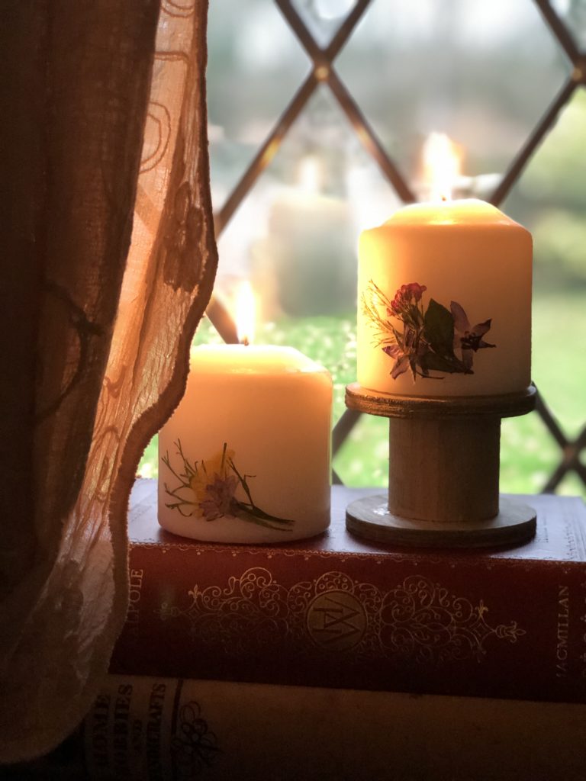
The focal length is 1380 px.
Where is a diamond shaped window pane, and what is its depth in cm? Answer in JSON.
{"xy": [307, 239], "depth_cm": 66.8}
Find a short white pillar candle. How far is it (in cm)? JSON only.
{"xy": [248, 448], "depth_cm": 51.6}
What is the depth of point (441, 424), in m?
0.52
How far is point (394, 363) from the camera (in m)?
0.52
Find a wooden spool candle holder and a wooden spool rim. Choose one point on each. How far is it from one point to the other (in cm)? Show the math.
Wooden spool candle holder: at (443, 472), depth ≈ 52.5 cm
Wooden spool rim: at (439, 404), depth ≈ 50.7 cm
Difference in the image plane ≈ 2.6 cm
Depth difference = 52.5 - 50.7 = 1.8 cm
Distance = sqrt(difference in the image plane^2 + depth difference^2) = sqrt(2.6^2 + 1.8^2) = 3.2 cm
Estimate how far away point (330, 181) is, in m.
0.67
